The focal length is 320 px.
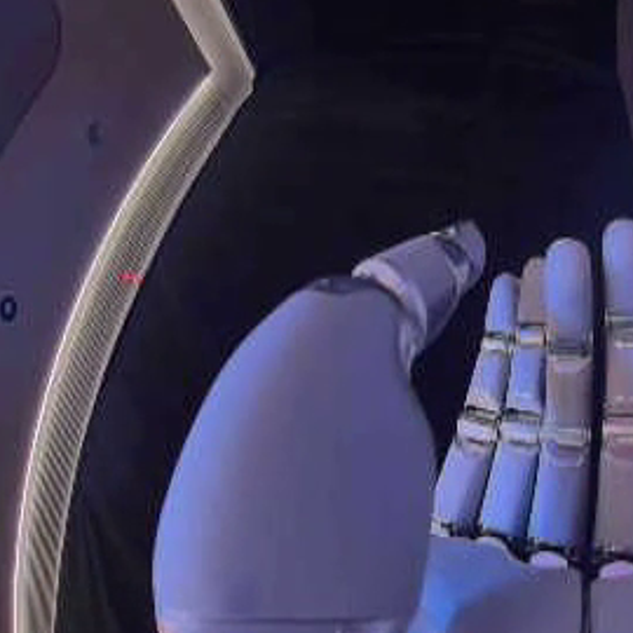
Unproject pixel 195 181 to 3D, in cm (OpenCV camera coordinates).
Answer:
(-68.1, -58.3, 168.8)

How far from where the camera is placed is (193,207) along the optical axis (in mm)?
1570

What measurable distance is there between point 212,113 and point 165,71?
0.35m

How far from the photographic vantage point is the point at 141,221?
1564mm

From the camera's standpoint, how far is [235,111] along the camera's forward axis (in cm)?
187.5

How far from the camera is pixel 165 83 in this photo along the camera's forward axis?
156.7 centimetres

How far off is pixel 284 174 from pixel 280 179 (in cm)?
2.4

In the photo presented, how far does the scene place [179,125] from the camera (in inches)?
65.25

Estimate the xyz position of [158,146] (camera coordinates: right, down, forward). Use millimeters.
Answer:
(-885, -721, 1591)

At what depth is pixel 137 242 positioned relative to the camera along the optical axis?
1.55 meters

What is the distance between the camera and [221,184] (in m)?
1.51

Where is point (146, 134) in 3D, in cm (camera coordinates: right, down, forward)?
(-94.3, -76.2, 154.6)

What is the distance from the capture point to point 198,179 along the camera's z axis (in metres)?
1.69

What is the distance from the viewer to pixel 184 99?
5.435 feet
